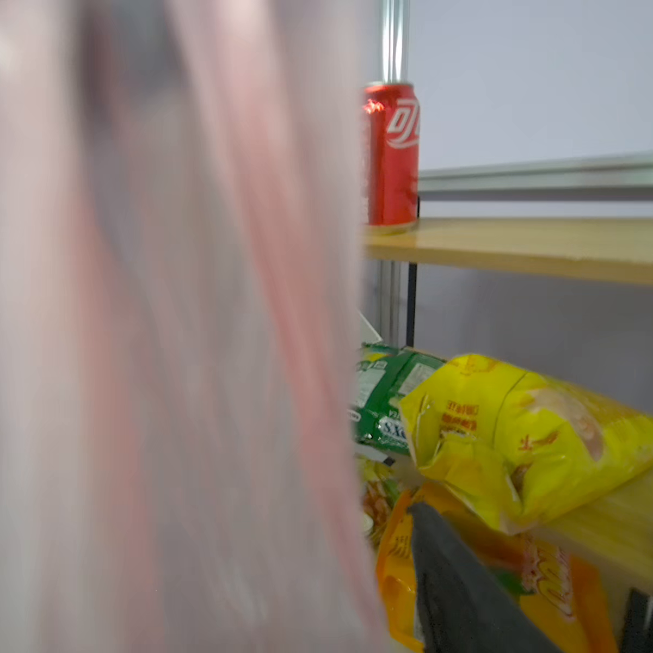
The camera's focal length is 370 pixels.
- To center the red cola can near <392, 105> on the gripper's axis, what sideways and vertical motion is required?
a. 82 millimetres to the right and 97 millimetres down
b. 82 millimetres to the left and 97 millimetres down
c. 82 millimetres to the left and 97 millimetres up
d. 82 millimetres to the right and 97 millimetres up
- d
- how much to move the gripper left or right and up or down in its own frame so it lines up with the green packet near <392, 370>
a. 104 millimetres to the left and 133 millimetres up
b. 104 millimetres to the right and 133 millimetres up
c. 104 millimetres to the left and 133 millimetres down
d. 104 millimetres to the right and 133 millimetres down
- d
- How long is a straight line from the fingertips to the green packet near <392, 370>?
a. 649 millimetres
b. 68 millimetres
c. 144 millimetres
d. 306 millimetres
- d
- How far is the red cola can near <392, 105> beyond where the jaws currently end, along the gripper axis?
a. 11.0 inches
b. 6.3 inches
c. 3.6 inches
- a
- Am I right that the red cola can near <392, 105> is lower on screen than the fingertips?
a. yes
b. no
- b
